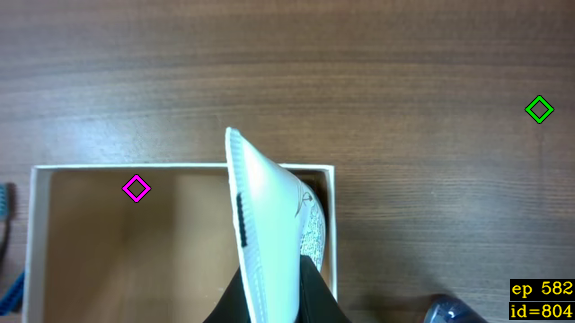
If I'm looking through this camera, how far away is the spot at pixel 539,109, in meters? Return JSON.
{"result_m": 0.283}
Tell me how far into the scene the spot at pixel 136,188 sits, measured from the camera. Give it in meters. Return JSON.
{"result_m": 0.275}
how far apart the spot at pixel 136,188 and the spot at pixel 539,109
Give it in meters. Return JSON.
{"result_m": 0.398}
